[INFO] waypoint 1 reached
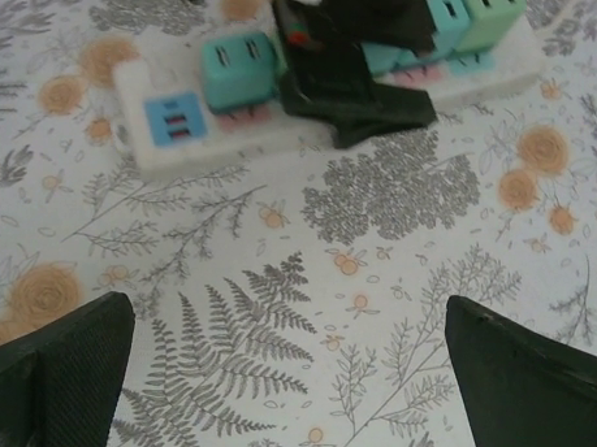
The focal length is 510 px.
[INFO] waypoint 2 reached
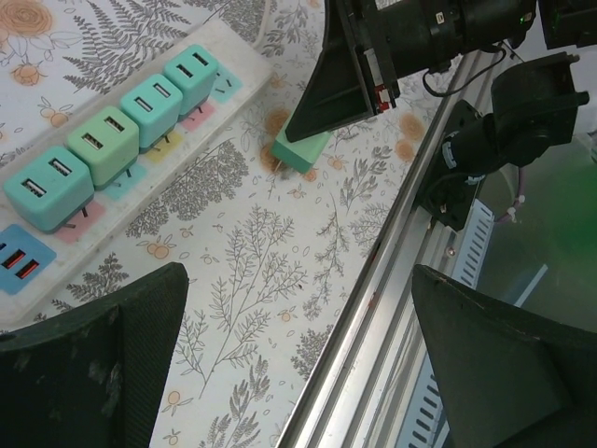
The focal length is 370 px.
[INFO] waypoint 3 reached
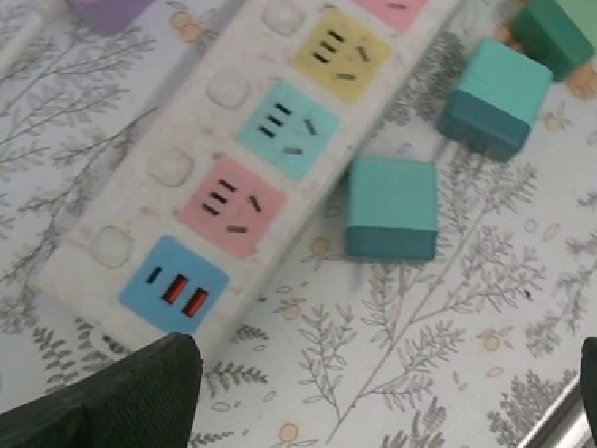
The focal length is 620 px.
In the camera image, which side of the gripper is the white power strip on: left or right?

left

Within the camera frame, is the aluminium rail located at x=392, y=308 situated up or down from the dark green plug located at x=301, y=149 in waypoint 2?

down

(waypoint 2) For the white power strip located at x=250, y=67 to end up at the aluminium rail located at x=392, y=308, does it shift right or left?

right

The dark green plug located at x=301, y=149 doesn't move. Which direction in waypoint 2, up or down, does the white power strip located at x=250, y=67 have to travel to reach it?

down

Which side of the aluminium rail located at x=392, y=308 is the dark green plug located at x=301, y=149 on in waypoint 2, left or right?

left

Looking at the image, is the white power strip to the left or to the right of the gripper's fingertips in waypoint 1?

left

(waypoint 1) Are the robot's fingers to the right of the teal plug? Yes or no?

yes

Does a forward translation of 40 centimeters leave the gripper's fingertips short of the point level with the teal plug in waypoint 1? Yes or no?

no

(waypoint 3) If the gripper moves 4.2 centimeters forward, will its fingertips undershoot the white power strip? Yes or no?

yes

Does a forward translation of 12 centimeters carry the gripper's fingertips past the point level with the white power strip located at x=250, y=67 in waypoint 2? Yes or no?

no

